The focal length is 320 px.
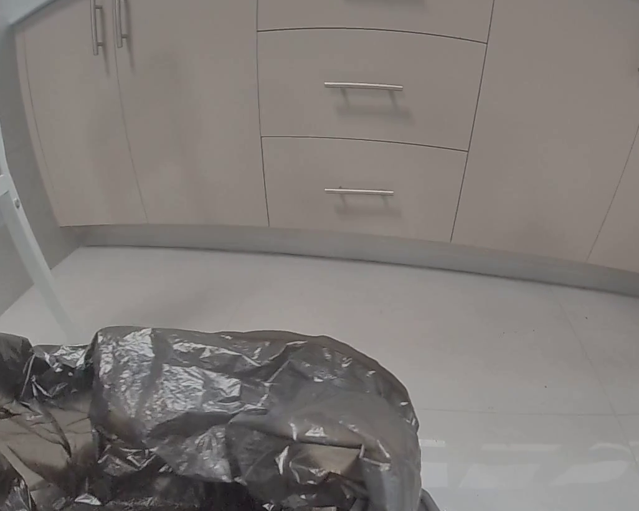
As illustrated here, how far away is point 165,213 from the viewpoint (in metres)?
0.88

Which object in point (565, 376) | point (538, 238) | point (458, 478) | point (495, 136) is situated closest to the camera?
point (458, 478)

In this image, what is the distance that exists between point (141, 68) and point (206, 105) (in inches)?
7.91

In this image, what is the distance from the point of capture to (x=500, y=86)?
552 millimetres

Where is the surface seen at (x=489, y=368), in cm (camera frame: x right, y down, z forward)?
(32.0, 21.0, 52.8)

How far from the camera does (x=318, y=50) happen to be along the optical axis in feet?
2.01

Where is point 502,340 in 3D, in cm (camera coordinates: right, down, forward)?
(38.4, 17.2, 59.0)

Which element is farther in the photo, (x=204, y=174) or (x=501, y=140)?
(x=204, y=174)

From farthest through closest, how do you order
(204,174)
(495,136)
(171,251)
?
1. (171,251)
2. (204,174)
3. (495,136)

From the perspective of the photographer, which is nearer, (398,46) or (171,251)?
(398,46)

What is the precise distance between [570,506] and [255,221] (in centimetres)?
87.5

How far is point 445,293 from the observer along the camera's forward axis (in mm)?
750

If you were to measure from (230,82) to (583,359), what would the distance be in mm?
973

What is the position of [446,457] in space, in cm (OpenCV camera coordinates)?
(18.0, 29.5, 38.6)

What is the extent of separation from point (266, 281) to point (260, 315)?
133 mm

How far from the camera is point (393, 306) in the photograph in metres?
0.71

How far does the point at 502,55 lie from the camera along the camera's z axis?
523 millimetres

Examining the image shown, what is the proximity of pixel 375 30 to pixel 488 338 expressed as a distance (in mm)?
663

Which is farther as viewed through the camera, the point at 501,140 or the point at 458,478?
the point at 501,140

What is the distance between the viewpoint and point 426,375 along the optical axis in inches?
20.98

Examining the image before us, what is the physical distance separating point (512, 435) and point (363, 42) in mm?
763

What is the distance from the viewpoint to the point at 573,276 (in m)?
0.73

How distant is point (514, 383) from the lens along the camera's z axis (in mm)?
489
